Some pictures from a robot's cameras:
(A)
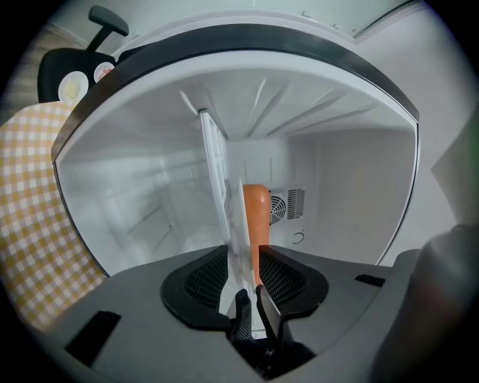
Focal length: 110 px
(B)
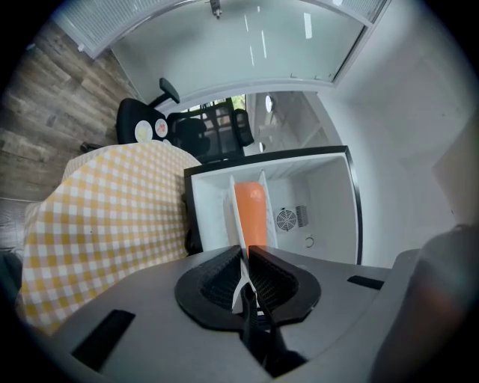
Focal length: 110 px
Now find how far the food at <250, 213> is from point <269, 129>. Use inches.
164.2
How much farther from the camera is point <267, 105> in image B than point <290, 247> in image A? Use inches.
112.9
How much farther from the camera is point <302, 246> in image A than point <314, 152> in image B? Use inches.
3.6
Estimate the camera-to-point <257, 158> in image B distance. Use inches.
9.9
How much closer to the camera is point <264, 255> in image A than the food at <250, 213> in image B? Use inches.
1.6
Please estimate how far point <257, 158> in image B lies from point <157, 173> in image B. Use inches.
8.9
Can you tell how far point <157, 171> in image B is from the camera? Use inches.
8.6
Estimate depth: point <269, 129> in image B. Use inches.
141.3
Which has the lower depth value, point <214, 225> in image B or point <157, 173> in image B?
point <157, 173> in image B
